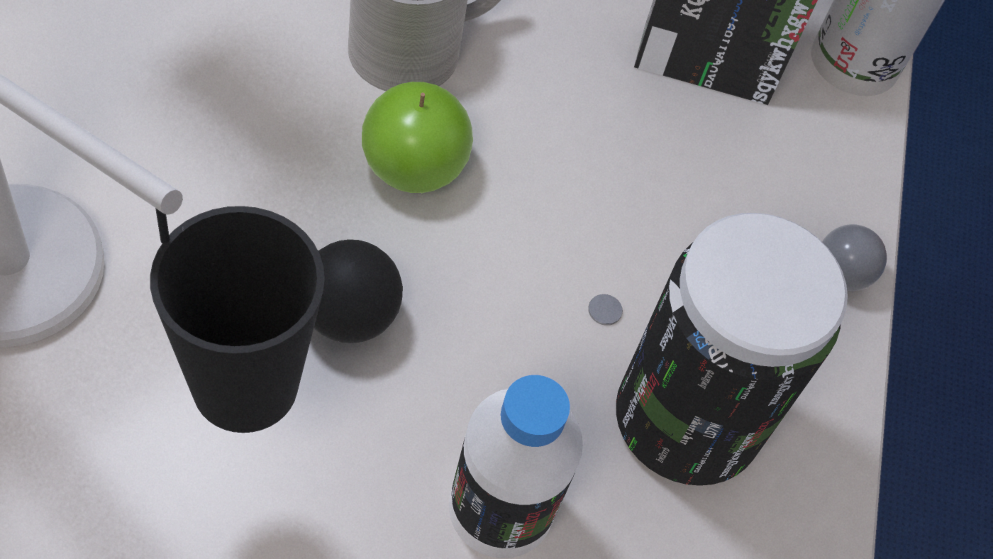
Taking depth into account, the bottle @ <515, 467> and the ball @ <857, 255> are 0.28 m apart.
The jar @ <730, 347> lies at roughly 0.61 m from the camera.
The camera is separated from the coin @ <605, 309> by 0.78 m.
Measured point to point, the coin @ <605, 309> and the spot at pixel <728, 550> are 0.15 m apart.
The camera sees the ball @ <857, 255> at a depth of 0.78 m.
From the lens, the bottle @ <515, 467> is about 0.62 m away.
Along the camera's viewing axis, the spot at pixel <518, 347> is 0.77 m out.
